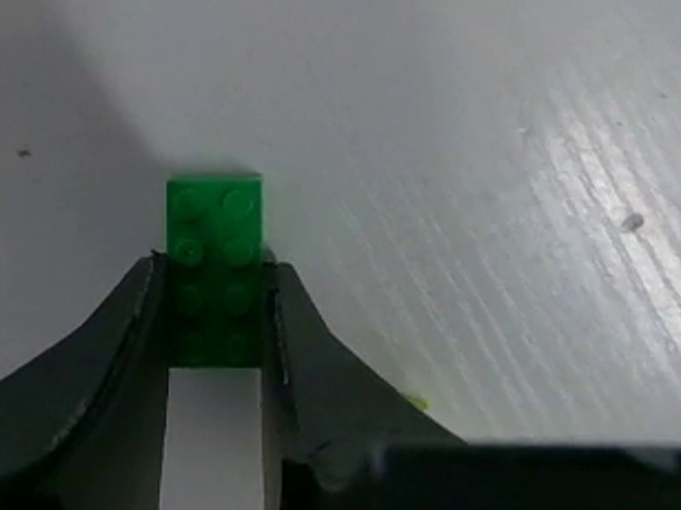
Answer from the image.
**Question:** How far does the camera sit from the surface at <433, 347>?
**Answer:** Roughly 15.6 cm from the viewpoint.

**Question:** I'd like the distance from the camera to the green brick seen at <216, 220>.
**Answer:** The green brick seen at <216, 220> sits about 14.3 cm away.

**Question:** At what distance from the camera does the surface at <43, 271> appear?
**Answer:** Roughly 14.7 cm from the viewpoint.

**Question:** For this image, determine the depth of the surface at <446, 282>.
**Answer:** I'd say 15.3 cm.

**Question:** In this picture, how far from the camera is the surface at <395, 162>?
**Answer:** I'd say 14.8 cm.

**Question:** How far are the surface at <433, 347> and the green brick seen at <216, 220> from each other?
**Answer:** roughly 4.4 cm

